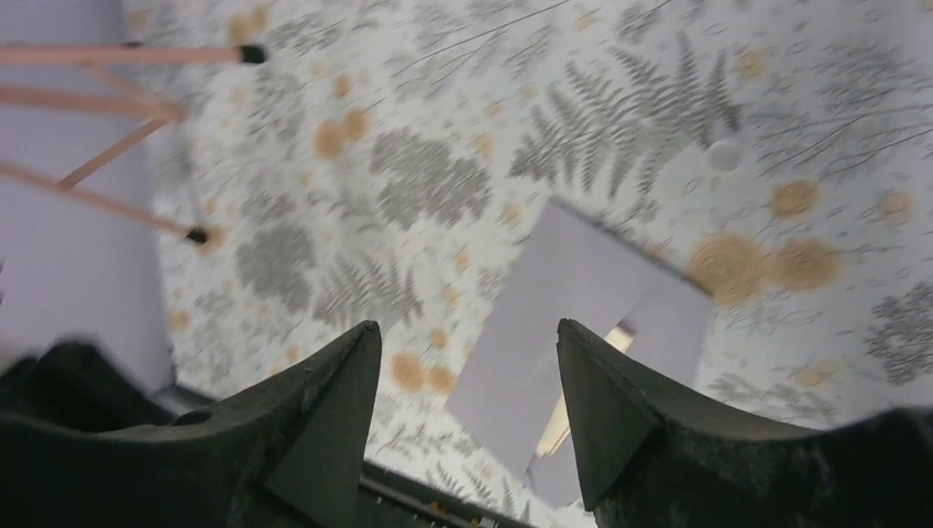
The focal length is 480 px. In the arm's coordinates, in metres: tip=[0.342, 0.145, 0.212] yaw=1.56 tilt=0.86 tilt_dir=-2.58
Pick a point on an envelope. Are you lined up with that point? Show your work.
Envelope: at (584, 279)
Where the gripper would land if it went straight down: (635, 247)
Offset right in the image ≈ -0.035 m
Offset up in the image ≈ -0.026 m
Image right, in the arm's axes = (cos(yaw), sin(yaw)) = (cos(1.56), sin(1.56)) = (0.011, 1.000)
Image up, in the arm's axes = (-sin(yaw), cos(yaw)) = (-1.000, 0.011)
Move = offset right × image right + offset up × image up = -0.035 × (0.011, 1.000) + (-0.026) × (-1.000, 0.011) = (0.026, -0.035) m
New position = tip + move = (0.342, 0.145) + (0.026, -0.035) = (0.368, 0.110) m
Length of the move = √(0.026² + (-0.035)²) = 0.044 m
Lined up (within 0.02 m)? 0.044 ≥ 0.02, so no
